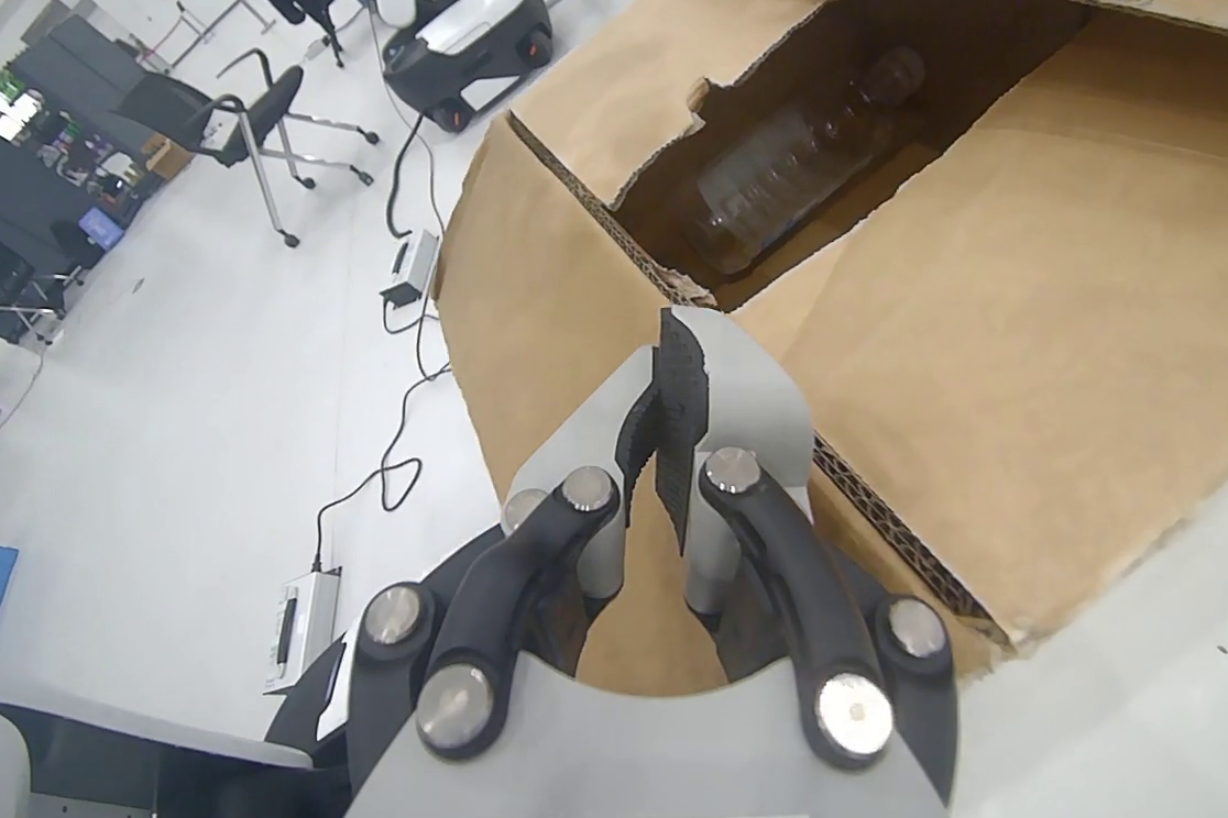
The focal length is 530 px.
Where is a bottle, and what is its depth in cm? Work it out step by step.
Pixel: (771, 177)
Edge pixels: (691, 244), (921, 60)
Size in pixels = √((921 − 691)² + (244 − 60)²) = 295 px
Physical size ≈ 17.4 cm
Distance from the camera = focal length × physical size / size in pixels = 530 × 17.4 / 295 = 31.3 cm
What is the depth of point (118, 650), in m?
1.52
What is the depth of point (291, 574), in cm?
131.6
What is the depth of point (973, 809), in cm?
18.2
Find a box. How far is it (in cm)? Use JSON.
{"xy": [1031, 322], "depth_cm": 11.9}
